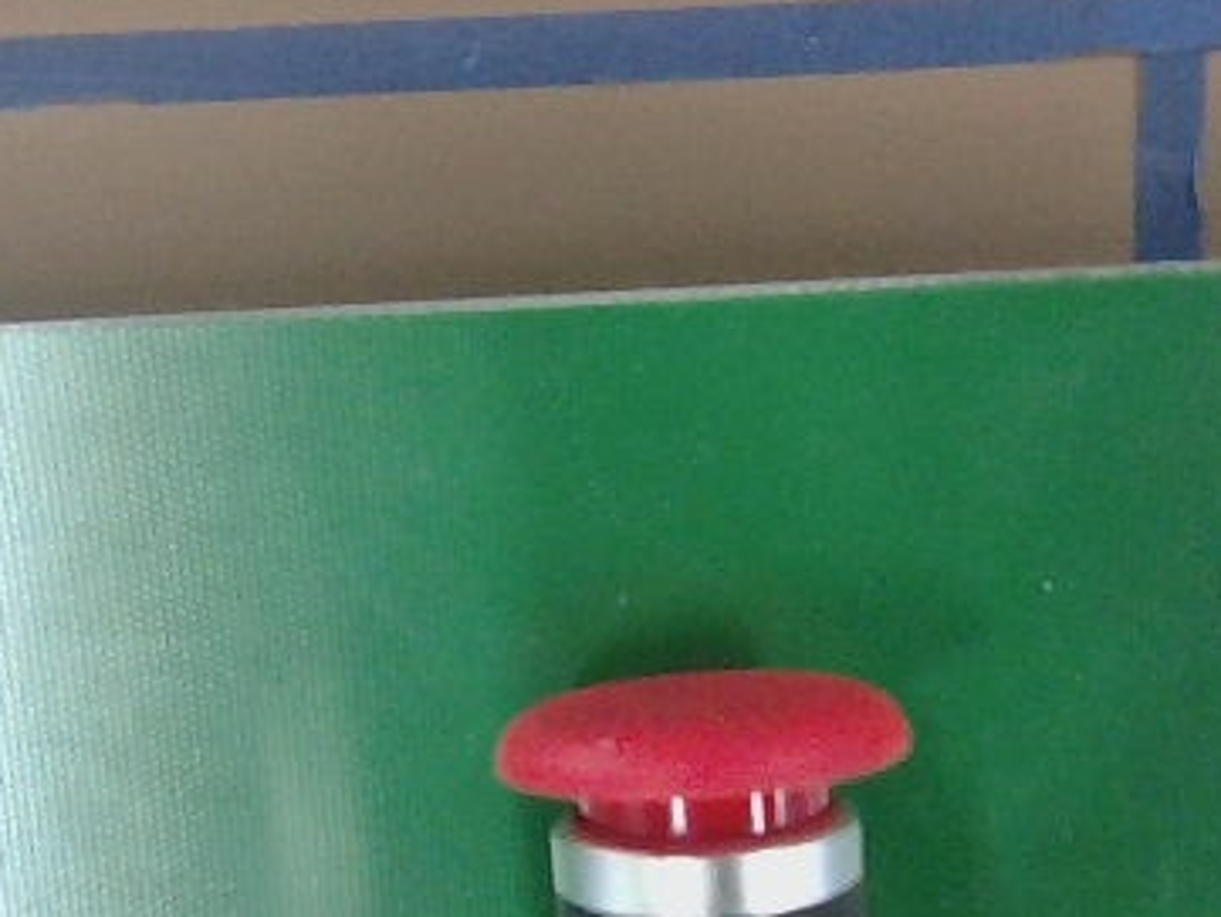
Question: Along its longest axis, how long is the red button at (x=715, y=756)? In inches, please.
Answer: It's 1.6in long.

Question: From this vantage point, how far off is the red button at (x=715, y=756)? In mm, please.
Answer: That's 147mm.

